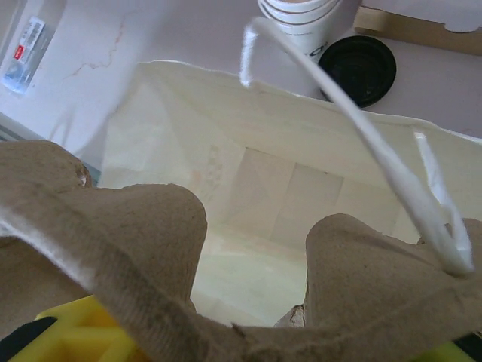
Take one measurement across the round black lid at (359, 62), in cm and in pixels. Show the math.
Actual size ≈ 8.7 cm
Edge pixels: (338, 40), (387, 91)
Size in pixels = √((387 − 338)² + (91 − 40)²) = 71 px
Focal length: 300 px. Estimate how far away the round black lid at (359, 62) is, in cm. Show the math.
Depth = focal length × actual size ÷ size in pixels = 300 × 8.7 ÷ 71 = 36.8 cm
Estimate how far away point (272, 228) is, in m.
0.39
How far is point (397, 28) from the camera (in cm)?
33.6
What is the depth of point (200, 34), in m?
0.42
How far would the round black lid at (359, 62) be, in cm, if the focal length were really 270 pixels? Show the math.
Depth = focal length × actual size ÷ size in pixels = 270 × 8.7 ÷ 71 = 33.1 cm
